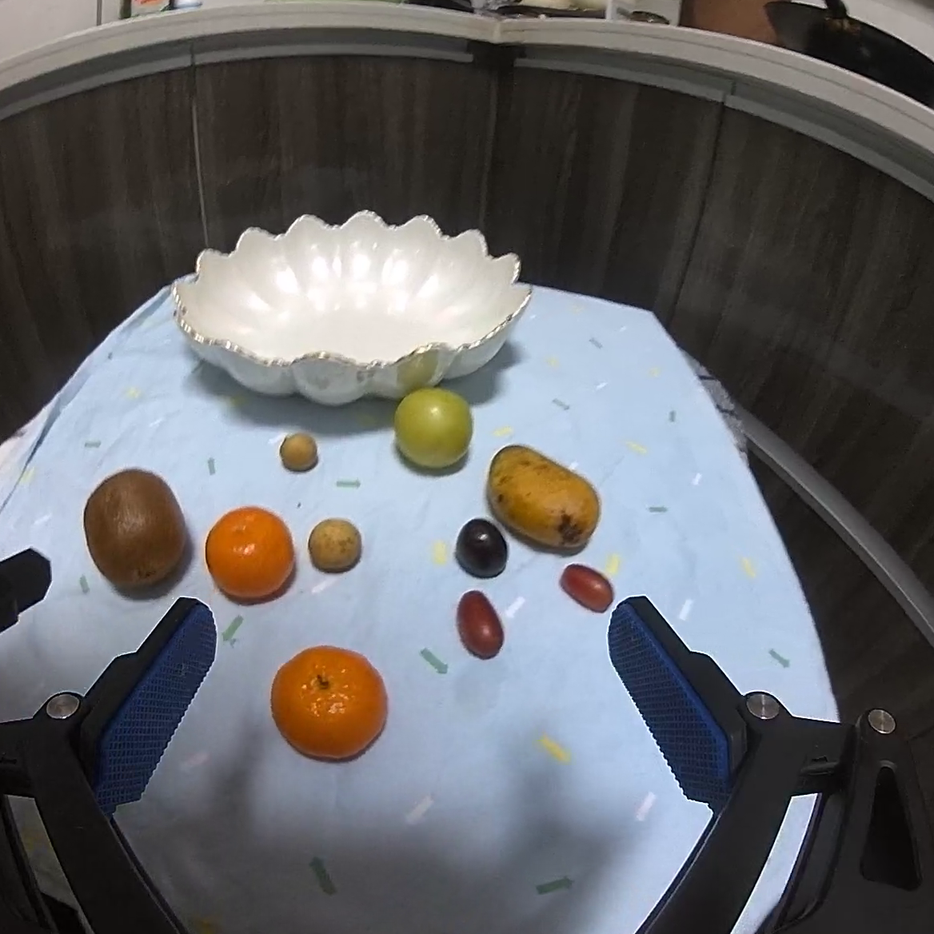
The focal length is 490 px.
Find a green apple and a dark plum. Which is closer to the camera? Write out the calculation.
Green apple: pixel (434, 429), depth ≈ 28.1 cm
Dark plum: pixel (480, 546), depth ≈ 23.9 cm
Depths: 23.9 < 28.1
Closer to the camera: dark plum
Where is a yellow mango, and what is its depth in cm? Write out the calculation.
Location: (542, 498)
Edges: (519, 539), (560, 464)
Apparent size = √((560 - 519)² + (539 - 464)²) = 85 px
Actual size ≈ 4.6 cm
Distance = focal length × actual size / apparent size = 490 × 4.6 / 85 = 26.5 cm
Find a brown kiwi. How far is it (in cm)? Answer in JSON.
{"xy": [134, 526], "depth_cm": 20.6}
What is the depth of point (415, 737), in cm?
18.3
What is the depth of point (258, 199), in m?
0.558
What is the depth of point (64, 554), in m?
0.233
